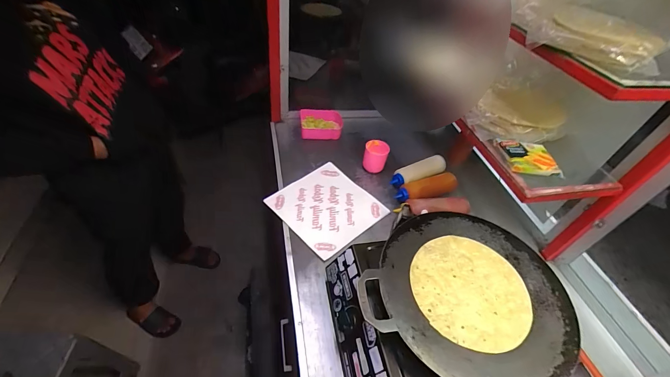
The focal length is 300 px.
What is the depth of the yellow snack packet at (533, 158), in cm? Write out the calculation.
Edges: (495, 140), (563, 177)
Actual size ≈ 16.0 cm
Apparent size = √((563 − 495)² + (177 − 140)²) = 77 px
Distance from the camera = focal length × actual size ÷ apparent size = 300 × 16.0 ÷ 77 = 62.3 cm
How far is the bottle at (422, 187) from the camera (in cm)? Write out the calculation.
Edges: (394, 197), (457, 179)
Actual size ≈ 19.0 cm
Apparent size = √((457 − 394)² + (197 − 179)²) = 66 px
Distance from the camera = focal length × actual size ÷ apparent size = 300 × 19.0 ÷ 66 = 86.4 cm
